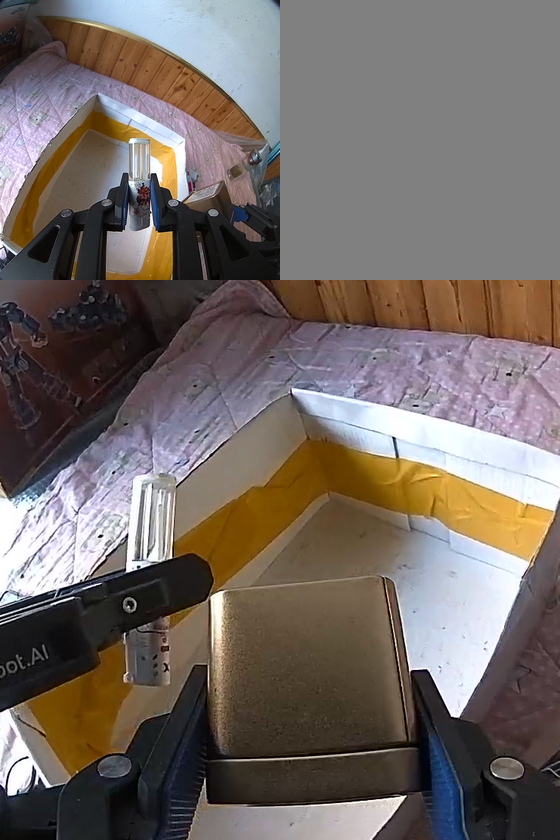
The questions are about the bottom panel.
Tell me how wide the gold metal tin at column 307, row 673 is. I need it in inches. 1.8 in
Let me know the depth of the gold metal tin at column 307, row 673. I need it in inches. 3.9 in
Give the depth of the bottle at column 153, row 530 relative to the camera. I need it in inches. 6.6 in
